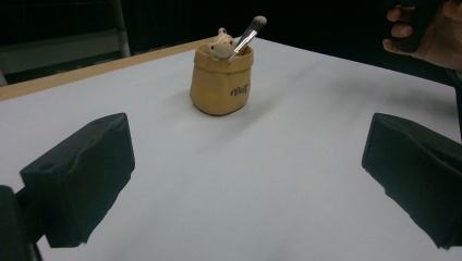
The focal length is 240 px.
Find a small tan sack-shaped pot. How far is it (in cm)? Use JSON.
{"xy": [220, 84], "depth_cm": 29.2}
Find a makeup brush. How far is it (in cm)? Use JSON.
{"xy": [258, 22], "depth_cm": 31.4}
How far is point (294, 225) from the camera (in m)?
0.189
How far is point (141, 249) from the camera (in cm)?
16.5
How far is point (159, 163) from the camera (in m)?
0.237
